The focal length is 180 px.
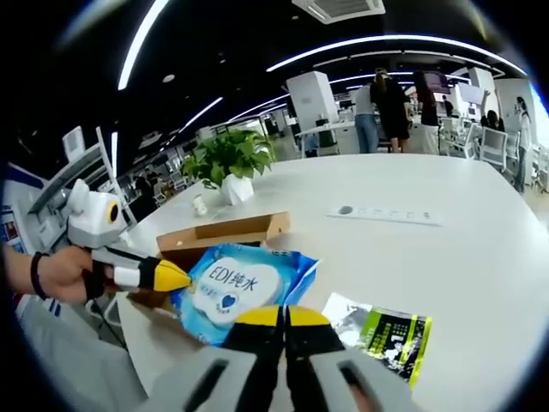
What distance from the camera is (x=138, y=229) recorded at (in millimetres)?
1041

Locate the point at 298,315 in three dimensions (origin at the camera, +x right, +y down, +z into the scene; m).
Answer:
(0.009, 0.054, 0.092)

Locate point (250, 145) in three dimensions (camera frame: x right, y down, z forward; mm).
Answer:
(-113, -267, 597)

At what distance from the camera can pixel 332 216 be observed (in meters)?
0.443

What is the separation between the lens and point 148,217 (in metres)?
1.239

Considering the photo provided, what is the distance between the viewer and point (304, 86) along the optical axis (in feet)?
14.566

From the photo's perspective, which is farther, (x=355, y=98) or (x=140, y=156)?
(x=140, y=156)

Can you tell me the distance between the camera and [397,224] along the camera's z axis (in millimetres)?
336

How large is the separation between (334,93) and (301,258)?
7.004 metres

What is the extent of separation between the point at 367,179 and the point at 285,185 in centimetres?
33.7

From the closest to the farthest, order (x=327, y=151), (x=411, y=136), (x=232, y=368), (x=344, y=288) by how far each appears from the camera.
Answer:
(x=232, y=368), (x=344, y=288), (x=411, y=136), (x=327, y=151)

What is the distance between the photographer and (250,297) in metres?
0.136

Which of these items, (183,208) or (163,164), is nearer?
(183,208)

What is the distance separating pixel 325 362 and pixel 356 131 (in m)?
3.158

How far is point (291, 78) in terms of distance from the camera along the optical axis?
4.457 meters

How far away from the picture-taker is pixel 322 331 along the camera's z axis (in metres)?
0.075

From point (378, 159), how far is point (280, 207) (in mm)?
546

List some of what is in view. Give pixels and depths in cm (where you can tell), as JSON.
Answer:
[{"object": "box", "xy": [223, 233], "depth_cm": 48.4}, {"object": "flat socket strip", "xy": [386, 215], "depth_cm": 37.8}, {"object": "wipes pack", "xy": [236, 287], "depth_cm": 15.0}, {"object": "table", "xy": [480, 257]}]
